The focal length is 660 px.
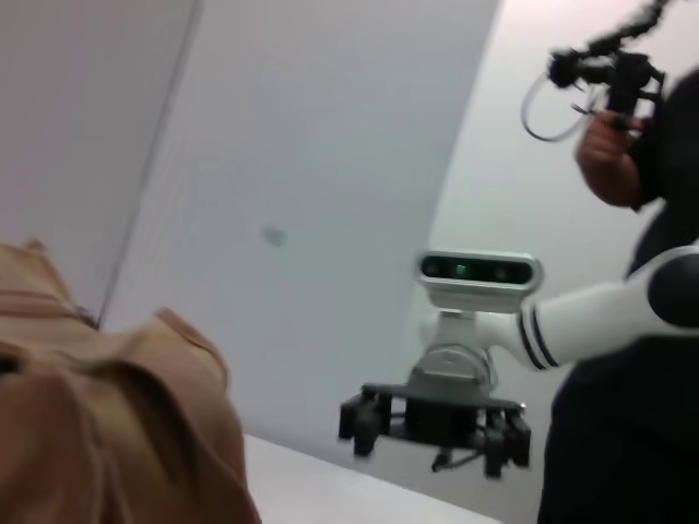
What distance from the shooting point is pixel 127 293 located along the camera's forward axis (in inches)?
33.23

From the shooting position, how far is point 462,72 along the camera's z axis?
85.1cm

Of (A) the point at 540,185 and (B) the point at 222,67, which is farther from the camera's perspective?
(A) the point at 540,185

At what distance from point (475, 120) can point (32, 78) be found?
4.111 feet

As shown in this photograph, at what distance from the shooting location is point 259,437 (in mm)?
865

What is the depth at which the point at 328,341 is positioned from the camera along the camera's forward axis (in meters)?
0.862

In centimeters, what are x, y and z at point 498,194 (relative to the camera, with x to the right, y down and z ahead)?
(39.6, -17.8, 169.0)

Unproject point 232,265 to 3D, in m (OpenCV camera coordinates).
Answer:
(-0.142, 0.001, 0.855)

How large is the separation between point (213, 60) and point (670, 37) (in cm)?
135.3

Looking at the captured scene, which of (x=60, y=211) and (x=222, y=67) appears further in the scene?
(x=222, y=67)

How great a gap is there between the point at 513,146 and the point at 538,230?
22.3cm

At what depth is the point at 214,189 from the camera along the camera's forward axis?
848mm

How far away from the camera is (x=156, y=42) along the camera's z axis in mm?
776

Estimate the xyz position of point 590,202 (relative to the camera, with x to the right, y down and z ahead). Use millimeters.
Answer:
(630, -159, 1701)

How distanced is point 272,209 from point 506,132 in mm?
1013

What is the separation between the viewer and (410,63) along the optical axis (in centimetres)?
84.6

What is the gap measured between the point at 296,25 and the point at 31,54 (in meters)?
0.333

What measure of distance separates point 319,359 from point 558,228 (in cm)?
104.1

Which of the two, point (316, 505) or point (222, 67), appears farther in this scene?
point (222, 67)

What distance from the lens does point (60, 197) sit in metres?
0.714

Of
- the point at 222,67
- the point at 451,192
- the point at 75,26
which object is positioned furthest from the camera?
the point at 451,192

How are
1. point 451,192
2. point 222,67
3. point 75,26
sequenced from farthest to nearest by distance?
point 451,192 → point 222,67 → point 75,26

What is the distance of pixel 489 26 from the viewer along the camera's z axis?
852 mm
